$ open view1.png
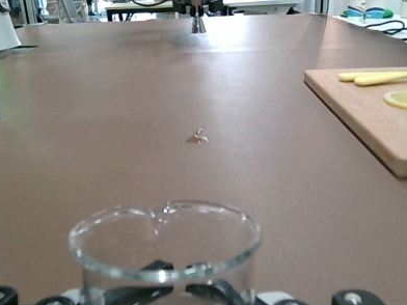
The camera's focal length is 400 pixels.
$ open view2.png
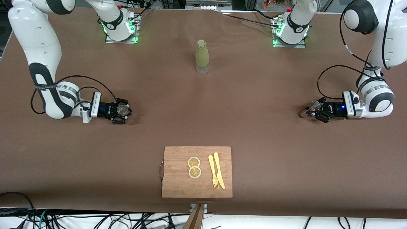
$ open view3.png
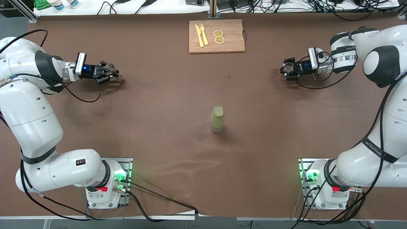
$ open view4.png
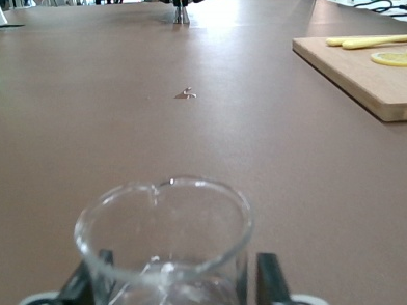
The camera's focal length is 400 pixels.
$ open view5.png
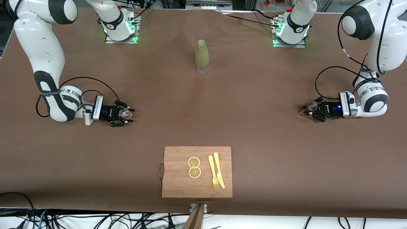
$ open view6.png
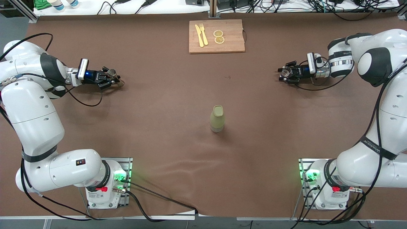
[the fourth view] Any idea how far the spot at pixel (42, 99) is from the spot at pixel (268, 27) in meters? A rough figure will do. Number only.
0.55
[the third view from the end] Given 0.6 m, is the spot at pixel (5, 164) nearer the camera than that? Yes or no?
yes
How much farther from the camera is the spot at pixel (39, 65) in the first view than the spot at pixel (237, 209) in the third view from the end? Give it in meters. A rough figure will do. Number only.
0.60
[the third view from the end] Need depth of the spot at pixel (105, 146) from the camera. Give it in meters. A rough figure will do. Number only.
0.31
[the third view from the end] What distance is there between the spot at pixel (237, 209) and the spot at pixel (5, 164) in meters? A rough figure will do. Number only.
0.18
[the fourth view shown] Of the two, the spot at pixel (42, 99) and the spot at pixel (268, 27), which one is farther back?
spot at pixel (268, 27)
